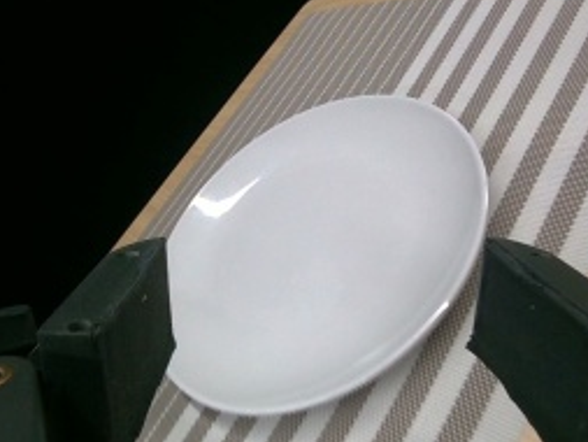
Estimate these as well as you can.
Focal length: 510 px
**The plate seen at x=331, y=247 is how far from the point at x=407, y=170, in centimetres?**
6.0

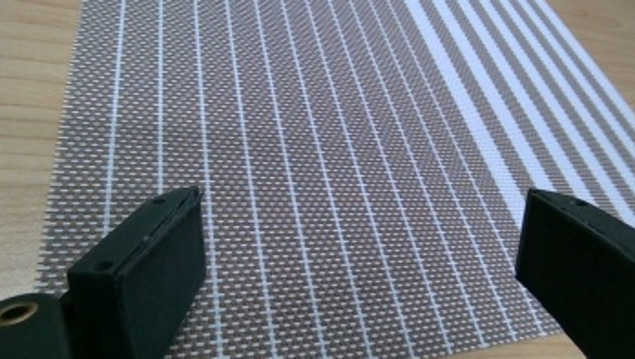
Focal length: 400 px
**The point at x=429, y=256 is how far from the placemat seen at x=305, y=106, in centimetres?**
7.0

